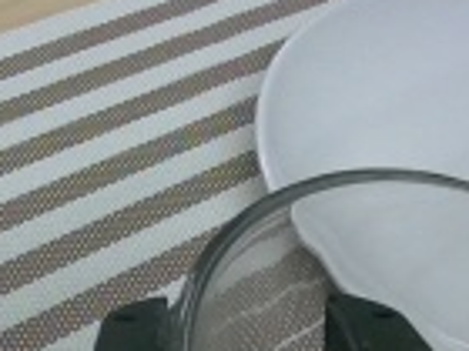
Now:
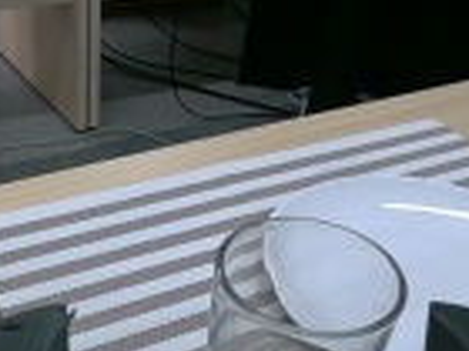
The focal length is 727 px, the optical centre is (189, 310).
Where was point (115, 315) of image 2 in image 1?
[20, 274]
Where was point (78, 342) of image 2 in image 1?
out of view
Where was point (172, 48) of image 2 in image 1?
out of view
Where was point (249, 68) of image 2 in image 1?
out of view
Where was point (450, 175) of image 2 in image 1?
out of view
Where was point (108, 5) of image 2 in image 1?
out of view
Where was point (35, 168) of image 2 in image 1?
out of view
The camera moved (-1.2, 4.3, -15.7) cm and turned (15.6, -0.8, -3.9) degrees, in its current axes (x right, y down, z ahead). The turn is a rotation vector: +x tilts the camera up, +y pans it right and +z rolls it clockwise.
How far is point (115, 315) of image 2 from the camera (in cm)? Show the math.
Same point in image 1: (20, 274)
Lens distortion: small
Without the rotation = (20, 274) rotated by (-15.6, 0.8, 3.9) degrees = (23, 463)
Parallax in y = 463 − 315 = 148 px
Pixels from centre = 463 − 310 = 153 px
Depth = (focal length × move down − pixels from centre × move ahead) ÷ parallax = (727 × 4.3 − 153 × (-15.7)) ÷ 148 = (3126.1 − (-2402.1)) ÷ 148 = 5528.2 ÷ 148 = 37.4 cm
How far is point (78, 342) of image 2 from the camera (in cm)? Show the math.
Same point in image 1: out of view, so can't triangulate
Estimated depth ≈ 35.9 cm
